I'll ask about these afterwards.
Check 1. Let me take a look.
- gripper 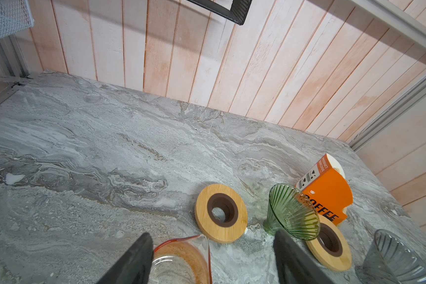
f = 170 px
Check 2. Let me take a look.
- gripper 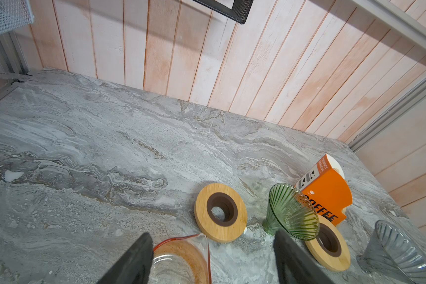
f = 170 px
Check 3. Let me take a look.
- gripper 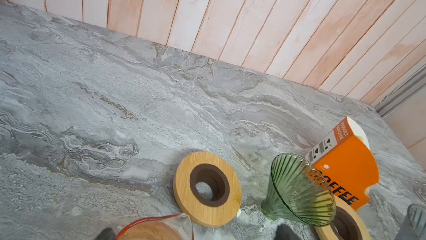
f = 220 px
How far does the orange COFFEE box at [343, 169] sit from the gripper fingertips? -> 0.383 metres
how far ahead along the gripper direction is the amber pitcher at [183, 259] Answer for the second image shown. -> 0.093 metres
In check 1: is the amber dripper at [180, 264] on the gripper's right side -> no
